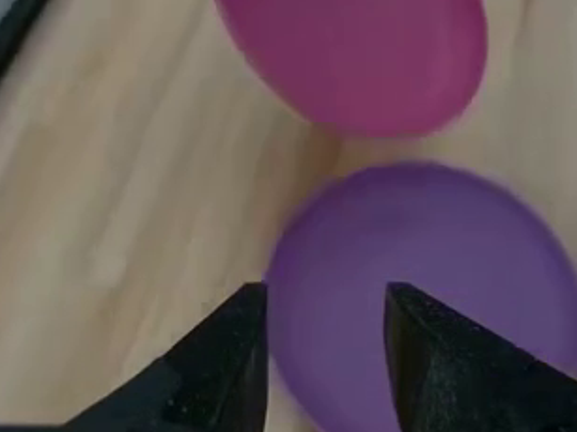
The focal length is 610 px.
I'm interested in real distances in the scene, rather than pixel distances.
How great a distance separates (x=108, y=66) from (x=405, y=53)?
245mm

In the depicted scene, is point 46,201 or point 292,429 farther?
point 46,201

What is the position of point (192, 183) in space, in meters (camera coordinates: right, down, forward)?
(-0.069, -0.024, 0.436)

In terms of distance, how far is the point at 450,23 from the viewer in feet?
1.25

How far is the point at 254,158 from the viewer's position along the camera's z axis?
1.461 ft

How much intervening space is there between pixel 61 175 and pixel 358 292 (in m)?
0.23

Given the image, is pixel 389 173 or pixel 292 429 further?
pixel 389 173

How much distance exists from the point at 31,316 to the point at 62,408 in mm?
65

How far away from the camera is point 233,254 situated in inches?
16.24

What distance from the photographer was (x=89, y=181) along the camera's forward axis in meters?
0.44

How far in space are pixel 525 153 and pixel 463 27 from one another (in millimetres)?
115

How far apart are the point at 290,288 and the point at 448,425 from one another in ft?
1.02

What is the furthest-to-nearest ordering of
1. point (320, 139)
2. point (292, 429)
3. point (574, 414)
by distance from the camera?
point (320, 139) → point (292, 429) → point (574, 414)

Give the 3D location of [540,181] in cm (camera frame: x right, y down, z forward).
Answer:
(17.9, -2.5, 43.4)

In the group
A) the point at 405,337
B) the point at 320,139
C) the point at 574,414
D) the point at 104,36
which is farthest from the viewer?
the point at 104,36

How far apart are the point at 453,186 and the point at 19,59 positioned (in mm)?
357

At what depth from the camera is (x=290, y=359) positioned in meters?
0.37

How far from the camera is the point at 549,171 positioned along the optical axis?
0.44 m

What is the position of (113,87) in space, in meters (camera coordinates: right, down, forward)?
(-0.138, -0.101, 0.475)

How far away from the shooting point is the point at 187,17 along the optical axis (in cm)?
50.6

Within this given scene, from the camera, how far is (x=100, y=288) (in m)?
0.40

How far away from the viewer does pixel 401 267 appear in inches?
15.81

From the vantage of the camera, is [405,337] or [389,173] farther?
[389,173]
